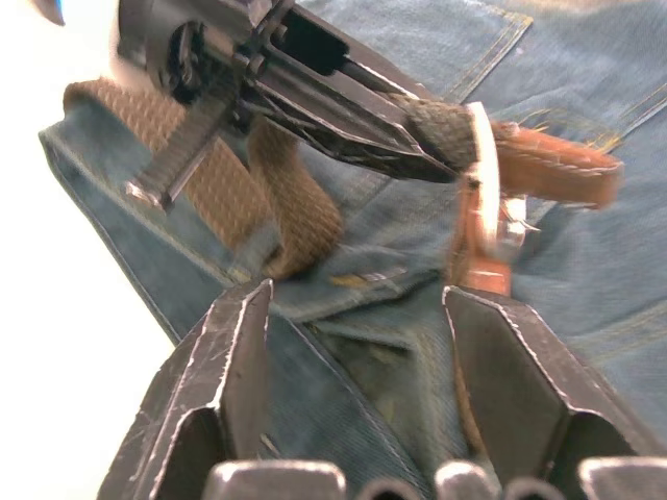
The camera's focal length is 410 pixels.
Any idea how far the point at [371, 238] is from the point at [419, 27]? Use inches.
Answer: 6 inches
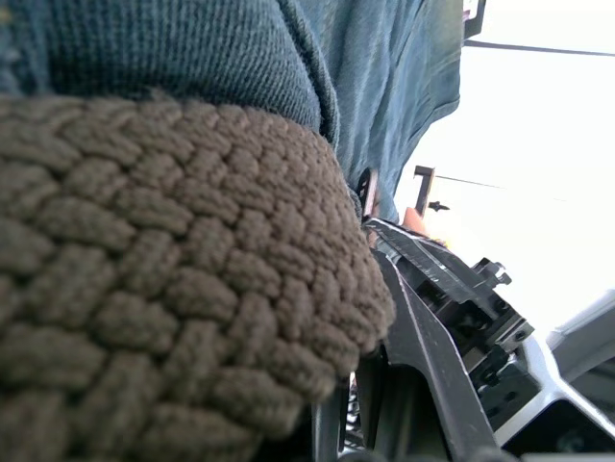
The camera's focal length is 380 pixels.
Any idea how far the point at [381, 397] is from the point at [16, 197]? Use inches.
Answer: 2 inches
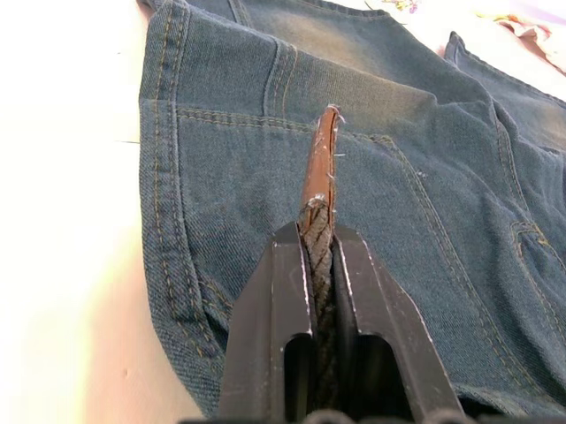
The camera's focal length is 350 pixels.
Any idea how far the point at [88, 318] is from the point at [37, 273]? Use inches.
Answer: 1 inch
